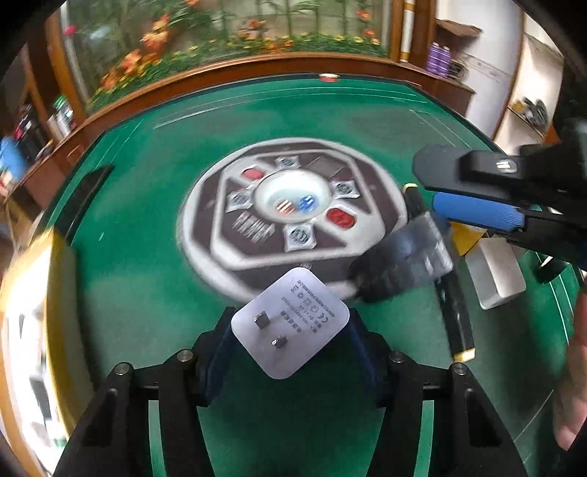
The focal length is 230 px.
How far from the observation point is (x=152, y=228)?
0.555ft

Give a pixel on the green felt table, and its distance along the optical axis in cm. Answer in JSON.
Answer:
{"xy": [139, 264], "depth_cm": 15.0}

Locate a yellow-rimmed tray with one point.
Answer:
[22,330]

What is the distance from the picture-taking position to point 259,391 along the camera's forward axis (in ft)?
0.342

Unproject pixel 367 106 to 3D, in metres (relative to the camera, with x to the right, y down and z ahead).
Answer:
(0.127, -0.241, 0.296)

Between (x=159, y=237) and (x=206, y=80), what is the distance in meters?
1.064

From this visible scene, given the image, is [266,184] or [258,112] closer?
[266,184]

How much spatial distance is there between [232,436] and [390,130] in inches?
13.75

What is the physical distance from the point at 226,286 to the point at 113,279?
106 mm

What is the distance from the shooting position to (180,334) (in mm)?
121

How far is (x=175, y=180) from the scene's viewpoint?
0.669 ft

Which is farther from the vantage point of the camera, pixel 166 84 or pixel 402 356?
pixel 166 84

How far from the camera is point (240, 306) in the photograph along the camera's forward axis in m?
0.131

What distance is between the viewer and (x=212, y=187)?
191 mm

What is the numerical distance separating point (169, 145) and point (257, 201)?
0.190 m

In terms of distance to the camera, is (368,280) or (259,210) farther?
(259,210)

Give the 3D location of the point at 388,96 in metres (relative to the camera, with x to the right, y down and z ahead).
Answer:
(0.198, -0.315, 0.340)

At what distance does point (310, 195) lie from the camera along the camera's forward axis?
0.586 ft

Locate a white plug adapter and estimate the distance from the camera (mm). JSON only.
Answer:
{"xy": [291, 327], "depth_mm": 97}

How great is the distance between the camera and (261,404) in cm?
10.0
